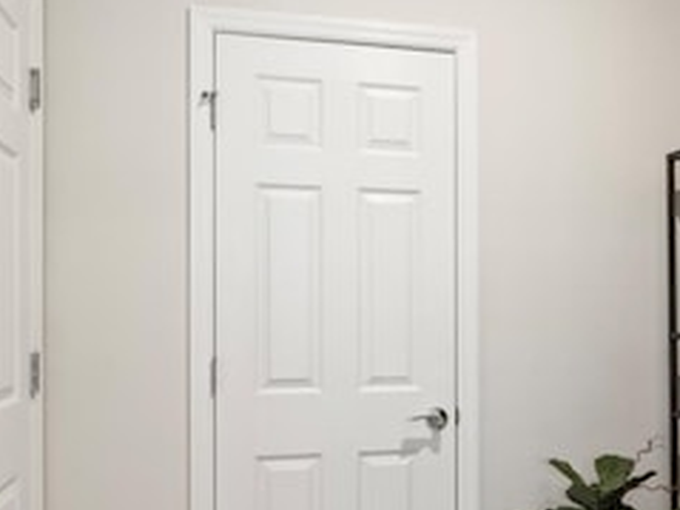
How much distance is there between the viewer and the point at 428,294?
2.64m

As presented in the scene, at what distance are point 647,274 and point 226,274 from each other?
1358mm

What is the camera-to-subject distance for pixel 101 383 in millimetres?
2478

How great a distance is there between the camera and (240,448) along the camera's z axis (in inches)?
99.9

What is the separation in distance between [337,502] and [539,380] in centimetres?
74

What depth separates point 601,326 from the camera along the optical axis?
274 cm

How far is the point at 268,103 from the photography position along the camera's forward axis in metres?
2.58

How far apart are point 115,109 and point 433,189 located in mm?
945

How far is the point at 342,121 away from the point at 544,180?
2.22 feet

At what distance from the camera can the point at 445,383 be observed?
2634 millimetres

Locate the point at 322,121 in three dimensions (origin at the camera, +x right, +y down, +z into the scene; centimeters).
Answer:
(-4, -40, 260)

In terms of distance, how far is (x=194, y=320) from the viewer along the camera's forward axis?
2.52 meters

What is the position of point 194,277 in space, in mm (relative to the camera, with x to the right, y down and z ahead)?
(-399, 67, 2524)

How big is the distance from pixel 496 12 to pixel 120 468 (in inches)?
69.7

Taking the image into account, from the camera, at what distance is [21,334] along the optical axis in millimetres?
2243

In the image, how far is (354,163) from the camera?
2614 mm

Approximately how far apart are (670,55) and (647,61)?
9cm

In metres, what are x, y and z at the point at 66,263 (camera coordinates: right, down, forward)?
(-0.73, 0.03, 2.47)
